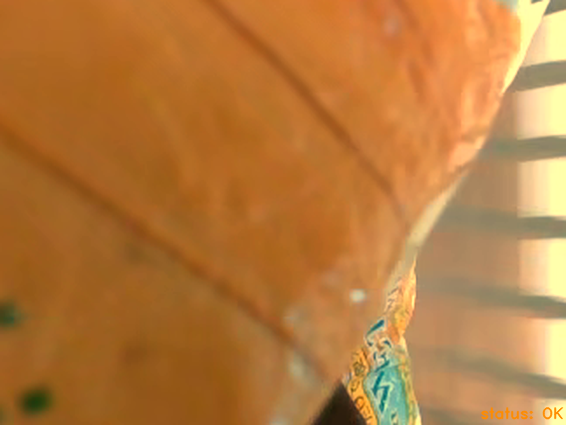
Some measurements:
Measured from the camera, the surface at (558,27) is 0.54 meters away.
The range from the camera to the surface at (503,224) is 0.55 meters.
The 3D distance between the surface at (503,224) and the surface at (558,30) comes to 0.19 meters.
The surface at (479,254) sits 0.53 meters from the camera.
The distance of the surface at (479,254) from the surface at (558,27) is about 0.23 meters.
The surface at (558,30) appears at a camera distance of 0.54 meters.
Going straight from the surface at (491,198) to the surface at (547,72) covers 0.13 meters.
